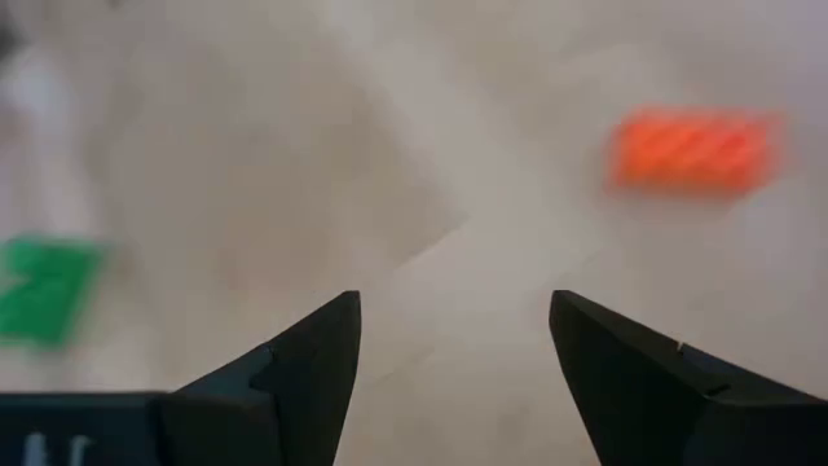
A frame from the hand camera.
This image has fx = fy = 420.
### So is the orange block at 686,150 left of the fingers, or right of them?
Right.

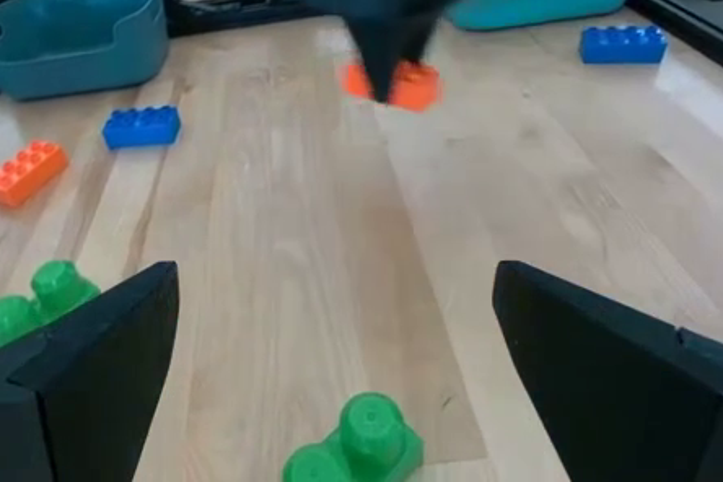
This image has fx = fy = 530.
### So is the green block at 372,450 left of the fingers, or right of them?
Right.

